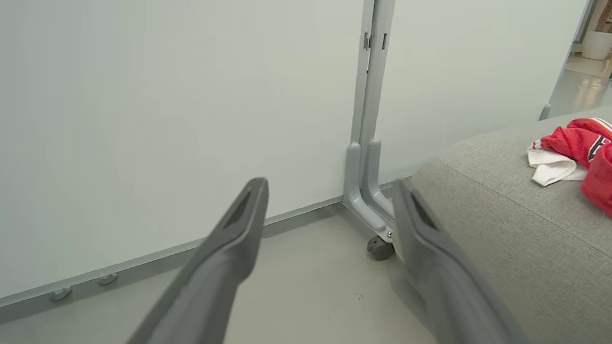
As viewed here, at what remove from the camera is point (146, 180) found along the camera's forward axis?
0.559 m

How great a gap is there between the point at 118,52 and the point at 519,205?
0.598 m

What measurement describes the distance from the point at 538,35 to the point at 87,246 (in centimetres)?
129.8

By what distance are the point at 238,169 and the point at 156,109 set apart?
190 millimetres

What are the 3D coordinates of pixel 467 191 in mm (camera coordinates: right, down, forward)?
(240, 30, 453)

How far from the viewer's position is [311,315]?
59.4cm

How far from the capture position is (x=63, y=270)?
0.557 meters

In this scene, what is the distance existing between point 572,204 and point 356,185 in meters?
0.482

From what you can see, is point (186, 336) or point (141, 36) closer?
point (186, 336)

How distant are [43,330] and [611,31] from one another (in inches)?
197.95

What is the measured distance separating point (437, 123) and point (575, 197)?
529mm

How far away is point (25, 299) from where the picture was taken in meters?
0.543

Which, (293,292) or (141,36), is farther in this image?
(293,292)

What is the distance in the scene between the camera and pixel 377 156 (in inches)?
31.53

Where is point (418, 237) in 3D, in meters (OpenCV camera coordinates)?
(0.030, 0.018, 0.083)

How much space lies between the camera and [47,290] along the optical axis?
1.825ft

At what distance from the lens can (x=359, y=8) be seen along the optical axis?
0.611m

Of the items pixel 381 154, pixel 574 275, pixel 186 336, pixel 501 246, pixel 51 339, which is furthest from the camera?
pixel 381 154

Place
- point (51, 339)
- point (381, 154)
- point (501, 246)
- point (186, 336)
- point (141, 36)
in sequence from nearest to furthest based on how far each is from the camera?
point (186, 336) → point (501, 246) → point (141, 36) → point (51, 339) → point (381, 154)

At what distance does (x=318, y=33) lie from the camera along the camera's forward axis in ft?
1.943

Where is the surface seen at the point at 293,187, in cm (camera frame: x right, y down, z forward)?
(-2.8, 3.6, 73.1)

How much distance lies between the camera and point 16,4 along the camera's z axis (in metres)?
0.378

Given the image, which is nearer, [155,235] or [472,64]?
[155,235]
